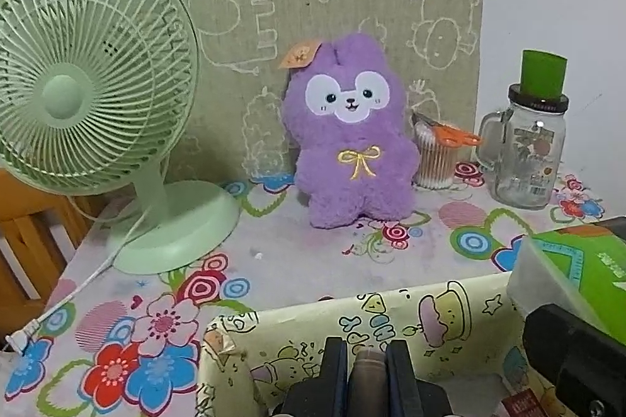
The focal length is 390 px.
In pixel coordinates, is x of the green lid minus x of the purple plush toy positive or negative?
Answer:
Positive
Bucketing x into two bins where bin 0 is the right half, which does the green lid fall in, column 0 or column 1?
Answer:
Column 0
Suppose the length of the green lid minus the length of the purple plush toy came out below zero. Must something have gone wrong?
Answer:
No
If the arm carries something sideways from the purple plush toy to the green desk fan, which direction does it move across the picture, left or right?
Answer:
Left
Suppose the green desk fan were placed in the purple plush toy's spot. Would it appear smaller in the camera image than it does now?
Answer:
Yes
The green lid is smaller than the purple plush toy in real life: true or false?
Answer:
True
